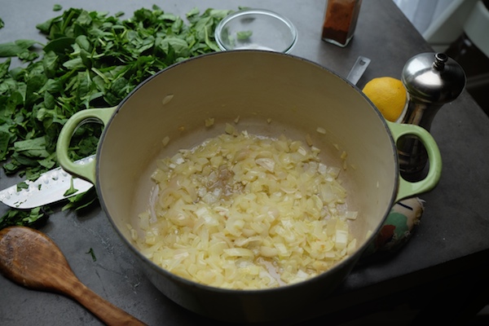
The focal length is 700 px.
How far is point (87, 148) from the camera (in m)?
0.763
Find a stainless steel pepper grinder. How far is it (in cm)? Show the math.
Location: (426, 103)
Opposite edges: (405, 178), (439, 54)
Apparent size = sqrt((439 - 405)^2 + (178 - 54)^2) = 129 px
Physical size: about 12.6 cm
Depth = focal length * physical size / apparent size = 700 * 12.6 / 129 = 68.4 cm
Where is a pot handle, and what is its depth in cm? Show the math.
Location: (432, 157)
Opposite edges: (413, 125), (423, 191)
Apparent size = sqrt((423 - 413)^2 + (191 - 125)^2) = 67 px
Physical size: about 5.9 cm
Depth = focal length * physical size / apparent size = 700 * 5.9 / 67 = 61.6 cm
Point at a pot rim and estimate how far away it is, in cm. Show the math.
Location: (249, 292)
Opposite edges: (95, 174), (394, 194)
Apparent size = sqrt((394 - 95)^2 + (194 - 174)^2) = 300 px
Physical size: about 24.6 cm
Depth = focal length * physical size / apparent size = 700 * 24.6 / 300 = 57.4 cm
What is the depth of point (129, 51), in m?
0.846
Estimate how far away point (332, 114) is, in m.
0.748
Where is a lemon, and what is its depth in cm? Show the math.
Location: (387, 96)
Opposite edges: (373, 78), (400, 115)
Apparent size = sqrt((400 - 373)^2 + (115 - 78)^2) = 46 px
Physical size: about 5.0 cm
Depth = focal length * physical size / apparent size = 700 * 5.0 / 46 = 76.1 cm
